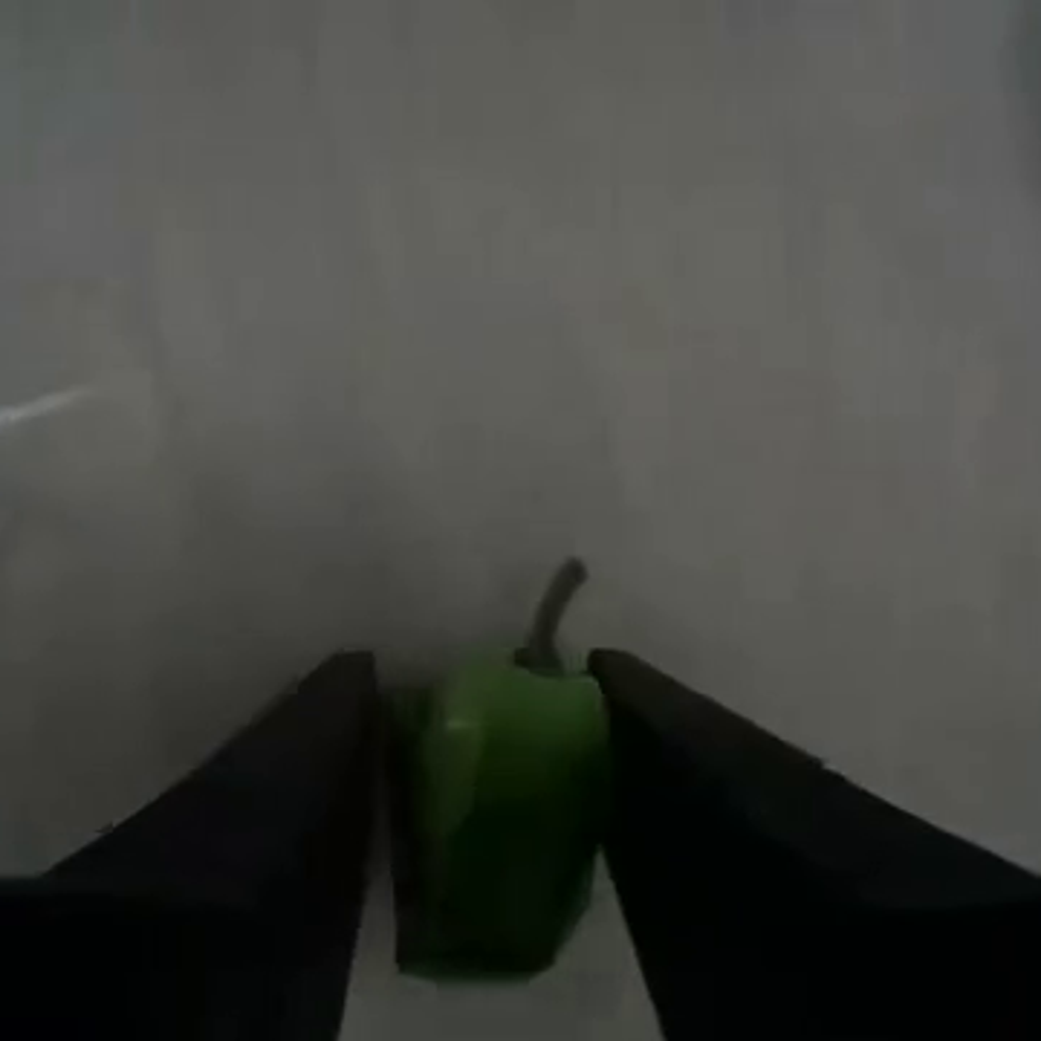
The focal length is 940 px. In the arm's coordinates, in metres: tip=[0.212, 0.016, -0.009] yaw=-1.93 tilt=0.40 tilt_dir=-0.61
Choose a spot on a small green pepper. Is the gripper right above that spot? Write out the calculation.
Small green pepper: at (495, 796)
Where the gripper would land: (487, 685)
Error right in the picture ≈ -0.002 m
Error up in the picture ≈ -0.008 m
Picture right, in the arm's axes = (cos(yaw), sin(yaw)) = (cos(-1.93), sin(-1.93)) = (-0.352, -0.936)
Picture up, in the arm's axes = (-sin(yaw), cos(yaw)) = (0.936, -0.352)
Move = error right × picture right + error up × picture up = -0.002 × (-0.352, -0.936) + (-0.008) × (0.936, -0.352) = (-0.007, 0.005) m
Goal = tip + move = (0.212, 0.016) + (-0.007, 0.005) = (0.205, 0.021) m
Length of the move = √((-0.007)² + 0.005²) = 0.009 m
Lined up (within 0.02 m)? 0.009 < 0.02, so yes
